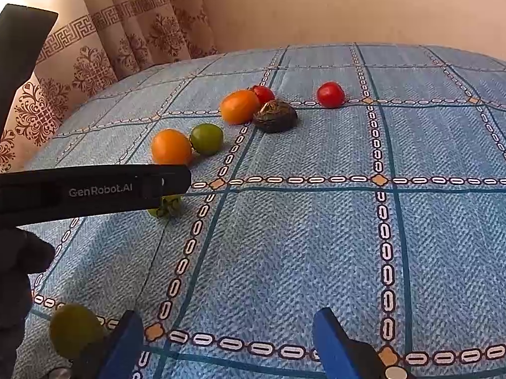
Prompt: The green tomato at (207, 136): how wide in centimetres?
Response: 3.0 cm

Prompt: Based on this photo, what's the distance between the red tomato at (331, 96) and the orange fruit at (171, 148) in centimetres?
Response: 16.7 cm

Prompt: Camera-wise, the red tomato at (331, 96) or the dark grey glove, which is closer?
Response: the dark grey glove

